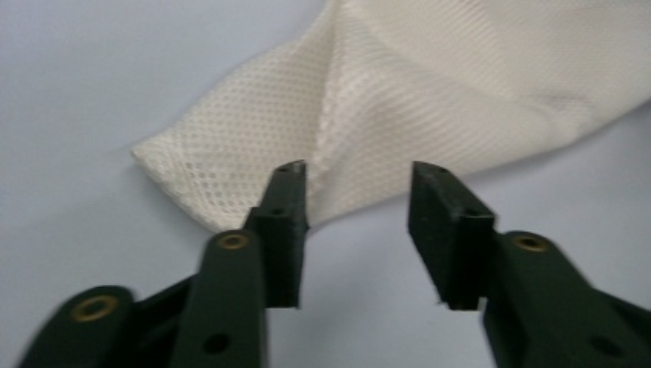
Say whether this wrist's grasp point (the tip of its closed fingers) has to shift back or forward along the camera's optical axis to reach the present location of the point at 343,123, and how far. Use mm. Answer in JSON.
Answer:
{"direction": "forward", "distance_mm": 34}

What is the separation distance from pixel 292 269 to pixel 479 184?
0.160m

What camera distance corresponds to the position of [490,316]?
7.0 centimetres

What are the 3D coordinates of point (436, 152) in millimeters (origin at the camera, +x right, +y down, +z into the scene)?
(58, -16, 169)

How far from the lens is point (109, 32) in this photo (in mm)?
152

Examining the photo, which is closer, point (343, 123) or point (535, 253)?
point (535, 253)

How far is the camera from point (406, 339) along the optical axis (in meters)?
0.149

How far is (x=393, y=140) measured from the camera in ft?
0.527

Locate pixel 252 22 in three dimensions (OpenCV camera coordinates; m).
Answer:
(-0.039, -0.088, 0.180)

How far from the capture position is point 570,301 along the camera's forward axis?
0.179ft

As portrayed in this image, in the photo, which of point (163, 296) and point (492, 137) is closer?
point (163, 296)

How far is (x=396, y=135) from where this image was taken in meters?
0.161

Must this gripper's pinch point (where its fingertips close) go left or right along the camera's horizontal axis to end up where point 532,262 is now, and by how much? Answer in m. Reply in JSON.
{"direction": "right", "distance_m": 0.030}

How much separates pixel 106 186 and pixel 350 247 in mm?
106

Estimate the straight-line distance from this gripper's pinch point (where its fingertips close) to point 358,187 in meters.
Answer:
0.044

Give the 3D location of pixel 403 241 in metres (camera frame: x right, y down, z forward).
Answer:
(0.040, 0.029, 0.167)

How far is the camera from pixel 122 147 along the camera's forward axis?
138 mm

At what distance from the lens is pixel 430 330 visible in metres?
0.155

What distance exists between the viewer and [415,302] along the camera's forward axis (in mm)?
157

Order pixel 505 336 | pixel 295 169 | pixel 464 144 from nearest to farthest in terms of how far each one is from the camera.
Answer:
pixel 505 336, pixel 295 169, pixel 464 144

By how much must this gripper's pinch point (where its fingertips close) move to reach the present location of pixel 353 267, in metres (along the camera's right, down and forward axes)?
(0.003, 0.032, 0.040)

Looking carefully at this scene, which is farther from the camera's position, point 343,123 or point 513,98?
point 513,98

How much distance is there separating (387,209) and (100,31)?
159mm

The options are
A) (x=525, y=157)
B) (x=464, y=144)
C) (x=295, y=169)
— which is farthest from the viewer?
(x=525, y=157)

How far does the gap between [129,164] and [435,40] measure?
0.195 metres

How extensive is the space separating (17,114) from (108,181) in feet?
0.140

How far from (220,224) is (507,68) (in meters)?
0.226
